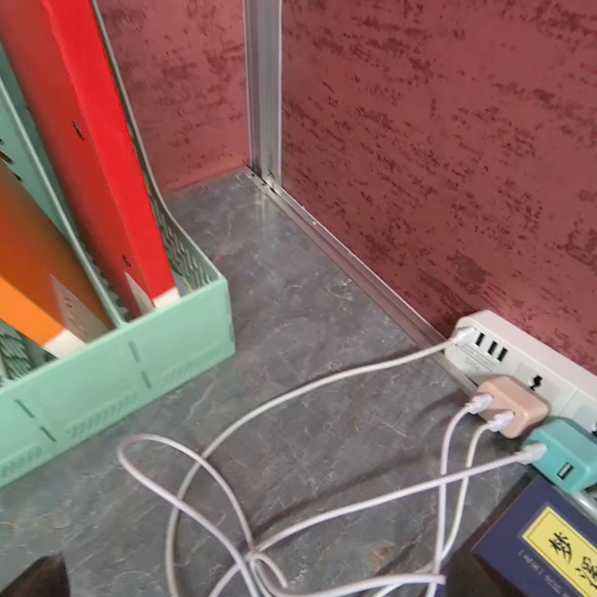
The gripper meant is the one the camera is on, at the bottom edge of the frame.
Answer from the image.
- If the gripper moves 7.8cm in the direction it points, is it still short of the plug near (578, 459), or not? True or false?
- True
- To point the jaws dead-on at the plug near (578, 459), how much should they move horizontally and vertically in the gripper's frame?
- It's 22cm right and 9cm down in the gripper's frame.
